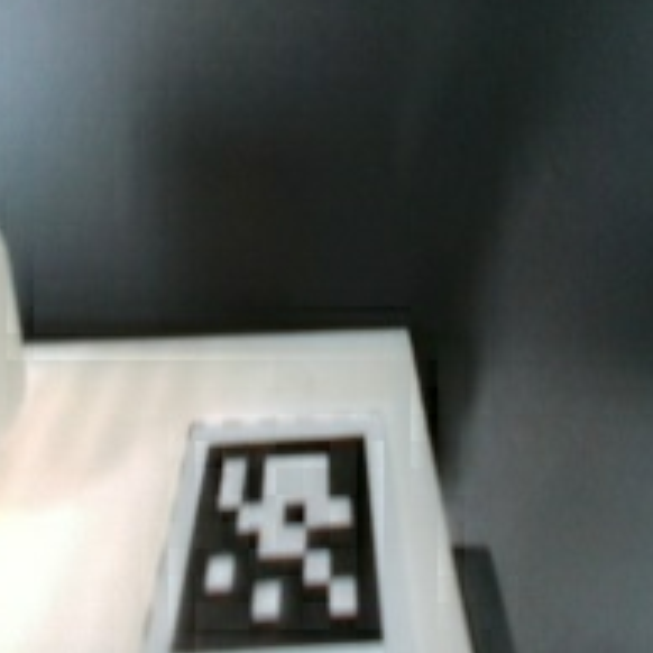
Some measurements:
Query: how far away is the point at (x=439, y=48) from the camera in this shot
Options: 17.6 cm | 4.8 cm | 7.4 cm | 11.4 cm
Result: 7.4 cm
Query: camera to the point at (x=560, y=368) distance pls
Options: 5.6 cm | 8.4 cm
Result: 8.4 cm
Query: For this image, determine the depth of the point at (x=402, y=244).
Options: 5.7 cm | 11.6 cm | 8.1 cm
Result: 8.1 cm
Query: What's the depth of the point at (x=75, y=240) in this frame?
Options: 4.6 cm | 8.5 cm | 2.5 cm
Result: 8.5 cm
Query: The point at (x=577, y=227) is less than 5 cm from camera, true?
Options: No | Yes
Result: No
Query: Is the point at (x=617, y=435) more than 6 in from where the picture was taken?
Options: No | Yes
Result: No
